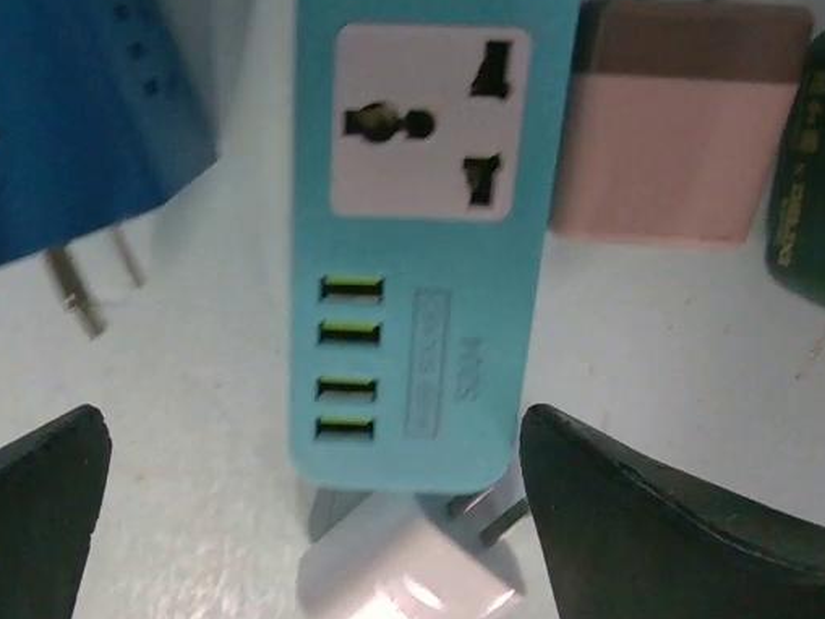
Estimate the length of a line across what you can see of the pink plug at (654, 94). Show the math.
Actual span ≈ 4.1 cm
Edges: (572, 83), (789, 113)
Span in the image = sqrt((789 - 572)^2 + (113 - 83)^2) = 219 px
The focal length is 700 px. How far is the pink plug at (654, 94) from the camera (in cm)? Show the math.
Distance = focal length * actual span / span in the image = 700 * 4.1 / 219 = 13.1 cm
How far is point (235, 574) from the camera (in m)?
0.204
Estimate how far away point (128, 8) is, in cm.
12.1
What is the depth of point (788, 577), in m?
0.064
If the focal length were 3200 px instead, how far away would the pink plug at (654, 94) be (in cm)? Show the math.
Distance = focal length * actual span / span in the image = 3200 * 4.1 / 219 = 59.9 cm
